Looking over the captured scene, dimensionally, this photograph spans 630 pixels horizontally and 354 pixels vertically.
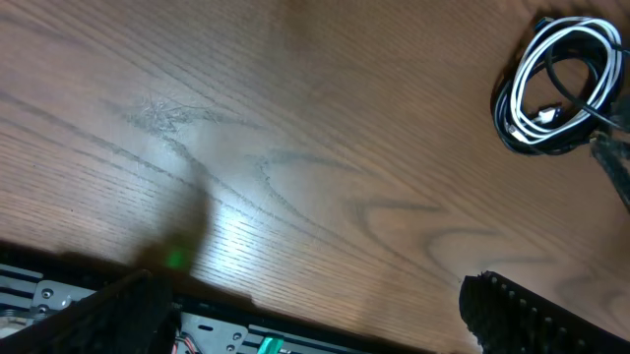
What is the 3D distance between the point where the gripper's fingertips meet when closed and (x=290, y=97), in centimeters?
20.8

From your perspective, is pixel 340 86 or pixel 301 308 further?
pixel 301 308

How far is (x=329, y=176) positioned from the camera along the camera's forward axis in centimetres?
31.2

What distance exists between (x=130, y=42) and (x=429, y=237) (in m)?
0.34

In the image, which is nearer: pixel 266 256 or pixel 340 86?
pixel 340 86

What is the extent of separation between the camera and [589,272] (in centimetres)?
43.5

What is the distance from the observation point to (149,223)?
303mm

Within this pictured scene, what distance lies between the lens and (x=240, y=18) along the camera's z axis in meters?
0.24

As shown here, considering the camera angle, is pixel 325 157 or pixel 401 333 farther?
pixel 401 333

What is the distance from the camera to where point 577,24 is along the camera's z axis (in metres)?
0.26

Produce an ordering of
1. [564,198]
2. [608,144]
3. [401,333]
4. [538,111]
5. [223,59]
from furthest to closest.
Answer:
[401,333] > [564,198] > [538,111] > [608,144] > [223,59]

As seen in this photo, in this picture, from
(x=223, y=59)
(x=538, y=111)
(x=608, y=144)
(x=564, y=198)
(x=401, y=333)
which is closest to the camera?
(x=223, y=59)

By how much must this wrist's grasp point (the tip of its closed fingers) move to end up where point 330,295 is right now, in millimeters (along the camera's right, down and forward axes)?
(16, 106, 283)

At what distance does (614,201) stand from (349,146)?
0.35 meters

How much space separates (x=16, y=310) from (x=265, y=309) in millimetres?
233

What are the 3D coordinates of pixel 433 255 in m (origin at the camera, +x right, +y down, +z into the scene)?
(0.137, 0.092, 0.377)

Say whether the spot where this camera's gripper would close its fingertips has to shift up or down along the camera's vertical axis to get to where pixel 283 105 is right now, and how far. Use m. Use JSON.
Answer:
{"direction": "up", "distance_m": 0.096}

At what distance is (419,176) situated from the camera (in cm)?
32.8

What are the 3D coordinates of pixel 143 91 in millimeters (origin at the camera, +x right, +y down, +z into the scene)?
(-140, -69, 255)

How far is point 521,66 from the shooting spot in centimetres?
27.1

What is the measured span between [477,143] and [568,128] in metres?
0.08

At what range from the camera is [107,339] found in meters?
0.07

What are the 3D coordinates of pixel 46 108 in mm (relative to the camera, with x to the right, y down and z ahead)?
(-213, -54, 249)

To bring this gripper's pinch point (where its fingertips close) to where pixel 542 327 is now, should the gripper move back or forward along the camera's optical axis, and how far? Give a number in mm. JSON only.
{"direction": "back", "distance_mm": 28}

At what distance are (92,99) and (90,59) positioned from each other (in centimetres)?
3.1

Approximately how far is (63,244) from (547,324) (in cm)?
37.2

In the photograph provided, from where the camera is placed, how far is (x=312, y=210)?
1.068 ft
